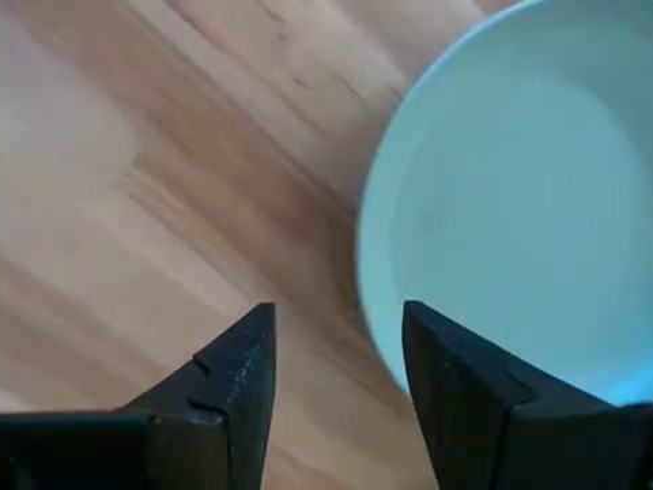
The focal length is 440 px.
From the lens, the point at column 267, row 116 is about 18.8 cm away.
Measured point to point, the point at column 404, row 34 and the point at column 445, row 413 are 16.6 cm apart.
The point at column 42, row 27 and the point at column 555, row 327 sit about 26.7 cm from each other.
